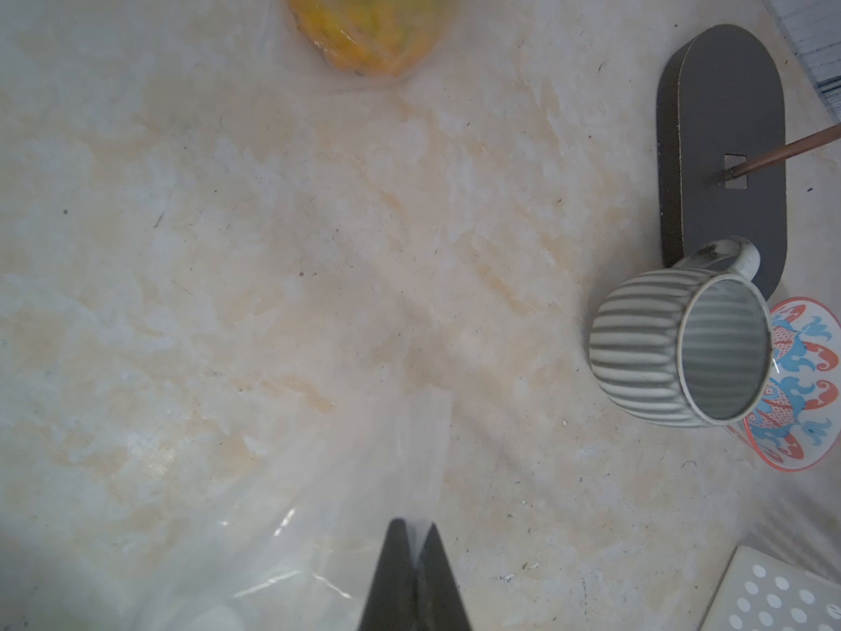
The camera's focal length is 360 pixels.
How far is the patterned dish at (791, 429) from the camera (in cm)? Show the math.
Actual size ≈ 12.2 cm
Opposite edges: (770, 465), (828, 311)
Size in the image = √((828 - 770)² + (465 - 311)²) = 165 px
Distance = focal length · actual size / size in the image = 360 · 12.2 / 165 = 26.6 cm
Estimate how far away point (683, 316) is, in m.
0.208
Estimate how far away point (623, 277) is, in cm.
28.6
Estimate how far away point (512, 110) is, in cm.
25.7
